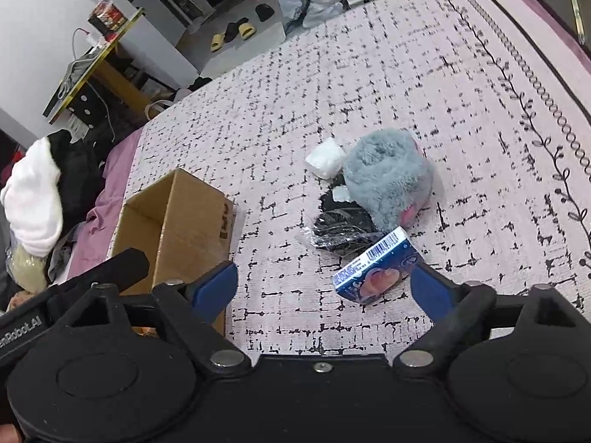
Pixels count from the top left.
To bring the camera into contact with one of the barcode @ (383, 246) or the white soft packet @ (325, 158), which needs more travel?
=> the white soft packet
Because of the fluffy grey-blue plush @ (385, 174), which side of the frame is the safe lane, left or right?
=> left
